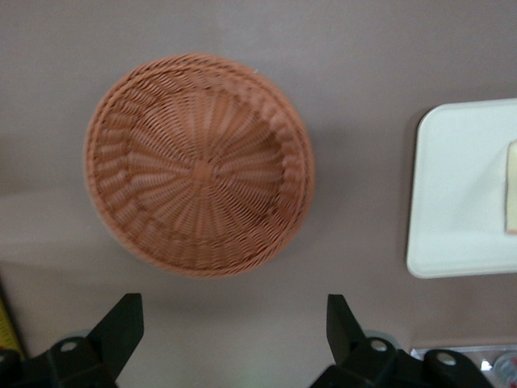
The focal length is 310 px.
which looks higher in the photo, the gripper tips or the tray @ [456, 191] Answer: The tray @ [456, 191].
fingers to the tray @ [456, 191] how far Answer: ~0.425 meters.
